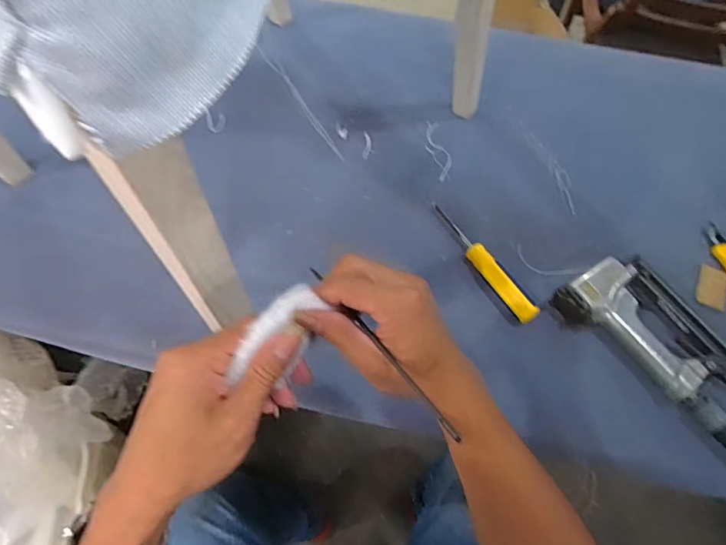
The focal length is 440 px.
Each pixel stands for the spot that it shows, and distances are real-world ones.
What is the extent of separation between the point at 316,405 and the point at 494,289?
248 millimetres

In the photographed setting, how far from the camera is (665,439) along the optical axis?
17.75 inches

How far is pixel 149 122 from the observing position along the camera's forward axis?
224mm

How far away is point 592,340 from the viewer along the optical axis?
1.598 ft

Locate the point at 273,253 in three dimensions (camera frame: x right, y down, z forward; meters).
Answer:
(-0.113, -0.024, 0.588)

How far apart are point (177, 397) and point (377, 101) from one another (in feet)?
2.050

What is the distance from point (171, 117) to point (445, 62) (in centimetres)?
64.1

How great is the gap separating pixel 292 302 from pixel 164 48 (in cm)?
14.8

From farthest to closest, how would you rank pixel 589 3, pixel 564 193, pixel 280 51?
pixel 589 3
pixel 280 51
pixel 564 193

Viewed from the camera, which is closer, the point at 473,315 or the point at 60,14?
the point at 60,14

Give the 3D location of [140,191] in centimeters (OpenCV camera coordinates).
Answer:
(-12.4, -4.6, 26.4)

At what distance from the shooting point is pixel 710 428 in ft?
1.421

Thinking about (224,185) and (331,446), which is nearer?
(224,185)

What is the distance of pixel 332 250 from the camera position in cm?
58.5

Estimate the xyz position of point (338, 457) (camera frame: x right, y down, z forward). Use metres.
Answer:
(-0.057, 0.468, 1.131)

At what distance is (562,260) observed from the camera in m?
0.560

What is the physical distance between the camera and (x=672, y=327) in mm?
490

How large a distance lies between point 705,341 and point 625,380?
0.111 metres

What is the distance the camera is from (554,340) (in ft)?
1.643

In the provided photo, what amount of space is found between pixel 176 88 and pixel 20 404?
0.655 metres

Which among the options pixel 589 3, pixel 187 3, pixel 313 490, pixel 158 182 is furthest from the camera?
pixel 589 3

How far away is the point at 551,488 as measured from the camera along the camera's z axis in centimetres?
33.6

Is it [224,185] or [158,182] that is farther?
[224,185]
